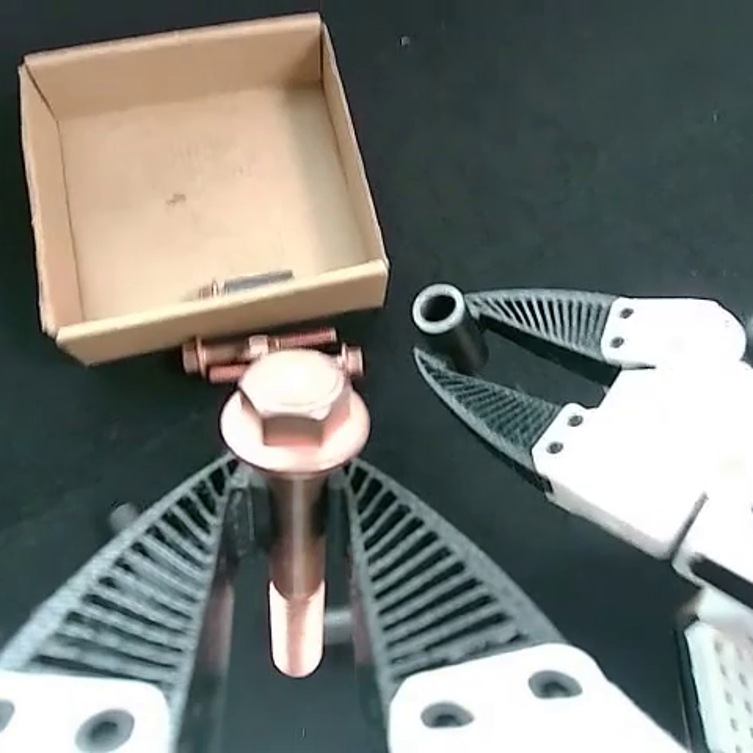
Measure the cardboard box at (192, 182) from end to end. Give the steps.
Actual size: about 16.5 cm
Endpoints: (32, 214), (358, 150)
Size in pixels = sqrt((358 - 32)^2 + (214 - 150)^2) = 332 px
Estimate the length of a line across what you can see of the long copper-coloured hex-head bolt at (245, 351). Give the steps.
Actual size: about 7.5 cm
Endpoints: (182, 357), (332, 344)
Size in pixels = sqrt((332 - 182)^2 + (357 - 344)^2) = 151 px
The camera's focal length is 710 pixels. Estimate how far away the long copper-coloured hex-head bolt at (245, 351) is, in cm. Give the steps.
Depth = focal length * actual size / size in pixels = 710 * 7.5 / 151 = 35.3 cm
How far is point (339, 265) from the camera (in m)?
0.379
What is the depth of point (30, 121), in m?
0.370
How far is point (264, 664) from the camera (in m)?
0.306
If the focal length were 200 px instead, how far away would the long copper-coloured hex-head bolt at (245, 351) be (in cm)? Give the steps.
Depth = focal length * actual size / size in pixels = 200 * 7.5 / 151 = 9.9 cm
